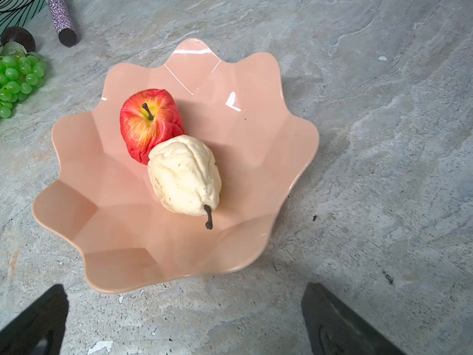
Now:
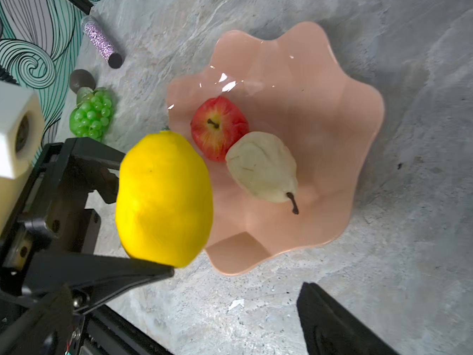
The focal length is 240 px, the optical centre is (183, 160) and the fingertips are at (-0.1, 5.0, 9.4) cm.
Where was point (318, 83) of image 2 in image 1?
[261, 115]
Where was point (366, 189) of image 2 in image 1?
[280, 233]
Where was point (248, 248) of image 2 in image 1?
[139, 267]
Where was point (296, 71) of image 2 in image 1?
[244, 99]
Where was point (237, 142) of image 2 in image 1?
[167, 141]
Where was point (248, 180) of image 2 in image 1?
[166, 183]
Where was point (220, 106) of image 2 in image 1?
[161, 100]
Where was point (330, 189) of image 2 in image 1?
[250, 216]
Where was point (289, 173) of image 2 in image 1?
[213, 187]
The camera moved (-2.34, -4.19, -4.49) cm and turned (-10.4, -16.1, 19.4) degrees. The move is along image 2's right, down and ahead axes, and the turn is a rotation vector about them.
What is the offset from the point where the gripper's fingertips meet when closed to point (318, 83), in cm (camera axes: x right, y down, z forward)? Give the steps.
Same point in image 1: (261, 115)
Lens distortion: small
Corrected for the turn = (261, 115) rotated by (10.4, 16.1, -19.4) degrees = (320, 16)
Disparity in y = 16 − 83 = -67 px
Pixels from centre = 16 − 160 = -144 px
Depth = (focal length × move down − pixels from centre × move ahead) / disparity = (240 × (-4.19) − (-144) × (-4.49)) / (-67) = (-1005.6 − 646.56) / (-67) = -1652.16 / (-67) = 24.7 cm
Right of the camera ≈ 13.8 cm
Down from the camera ≈ -7.4 cm
From the fingertips = (right, down, depth) − fingertips = (13.8, -7.4, 24.7) − (-0.1, 5.0, 9.4) = (13.9, -12.4, 15.3) cm
Between the fingers? no
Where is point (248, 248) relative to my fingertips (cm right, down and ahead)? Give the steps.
Same point in image 1: (139, 267)
Lens distortion: small
Corrected for the turn = (139, 267) rotated by (10.4, 16.1, -19.4) degrees = (235, 216)
Disparity in y = 216 − 248 = -32 px
Pixels from centre = 216 − 160 = 56 px
Depth = (focal length × move down − pixels from centre × move ahead) / disparity = (240 × (-4.19) − 56 × (-4.49)) / (-32) = (-1005.6 − (-251.44)) / (-32) = -754.16 / (-32) = 23.6 cm
Right of the camera ≈ 6.3 cm
Down from the camera ≈ 8.2 cm
From the fingertips = (right, down, depth) − fingertips = (6.3, 8.2, 23.6) − (-0.1, 5.0, 9.4) = (6.4, 3.2, 14.2) cm
Between the fingers? no
